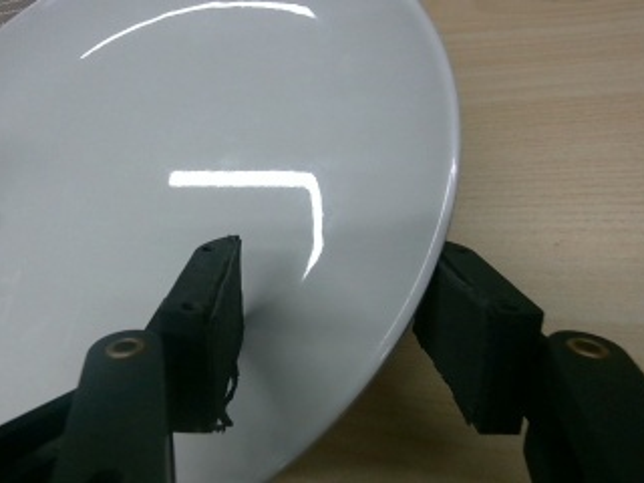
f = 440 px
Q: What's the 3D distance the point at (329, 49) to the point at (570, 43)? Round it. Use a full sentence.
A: The real-world distance between the point at (329, 49) and the point at (570, 43) is approximately 10 cm.
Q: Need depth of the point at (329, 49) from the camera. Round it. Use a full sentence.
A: From the look of it, the point at (329, 49) is 12 cm from the camera.
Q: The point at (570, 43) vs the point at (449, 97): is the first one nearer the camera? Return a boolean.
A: False
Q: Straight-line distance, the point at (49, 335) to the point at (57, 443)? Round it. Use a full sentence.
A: From the point at (49, 335) to the point at (57, 443) it is 6 cm.
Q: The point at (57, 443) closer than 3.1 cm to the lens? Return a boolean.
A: False
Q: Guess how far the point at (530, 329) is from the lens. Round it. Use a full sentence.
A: From the viewpoint of this photo, the point at (530, 329) is 7 cm away.
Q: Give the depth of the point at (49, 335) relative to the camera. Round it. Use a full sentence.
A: The camera is separated from the point at (49, 335) by 11 cm.
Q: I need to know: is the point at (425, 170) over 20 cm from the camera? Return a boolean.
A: False
